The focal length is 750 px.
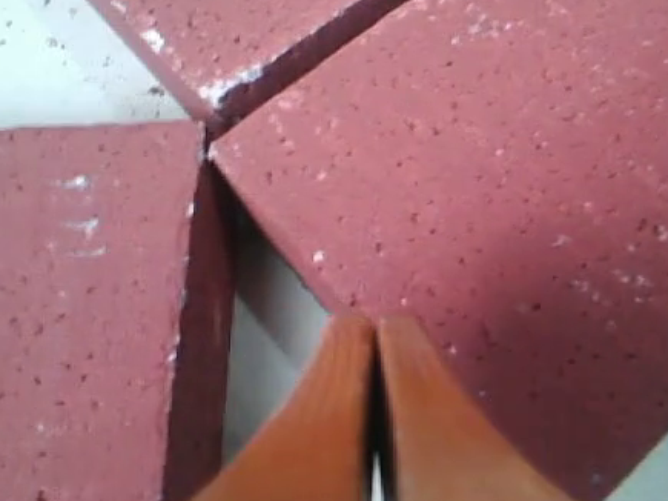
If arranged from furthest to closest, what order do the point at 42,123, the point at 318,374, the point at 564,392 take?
the point at 42,123 → the point at 564,392 → the point at 318,374

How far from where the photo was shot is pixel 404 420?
86 mm

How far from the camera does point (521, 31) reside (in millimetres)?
195

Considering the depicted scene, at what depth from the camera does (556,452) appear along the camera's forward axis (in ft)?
0.509

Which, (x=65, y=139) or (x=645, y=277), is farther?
(x=65, y=139)

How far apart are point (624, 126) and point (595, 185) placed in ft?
0.058

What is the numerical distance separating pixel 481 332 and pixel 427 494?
9.7 centimetres

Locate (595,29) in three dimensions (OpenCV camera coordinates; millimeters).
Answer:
(69, -58, 192)

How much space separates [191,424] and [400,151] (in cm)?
8.1

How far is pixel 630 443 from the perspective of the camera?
6.07 inches

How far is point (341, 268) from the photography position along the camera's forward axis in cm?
17.6

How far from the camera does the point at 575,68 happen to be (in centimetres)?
18.8

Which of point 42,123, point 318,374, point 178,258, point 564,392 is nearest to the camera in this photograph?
point 318,374

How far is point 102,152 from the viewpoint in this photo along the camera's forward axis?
0.638 ft

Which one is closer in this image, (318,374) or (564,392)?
(318,374)

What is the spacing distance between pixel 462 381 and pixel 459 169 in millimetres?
51

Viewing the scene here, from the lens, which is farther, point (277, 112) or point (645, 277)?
point (277, 112)

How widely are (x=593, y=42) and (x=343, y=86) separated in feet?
0.218

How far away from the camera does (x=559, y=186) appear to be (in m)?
0.176

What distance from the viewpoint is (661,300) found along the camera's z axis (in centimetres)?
16.3

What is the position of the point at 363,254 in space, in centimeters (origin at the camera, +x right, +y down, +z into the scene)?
(0.7, 0.1, 17.6)

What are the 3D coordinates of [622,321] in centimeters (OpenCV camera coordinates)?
(6.2, 1.5, 16.2)
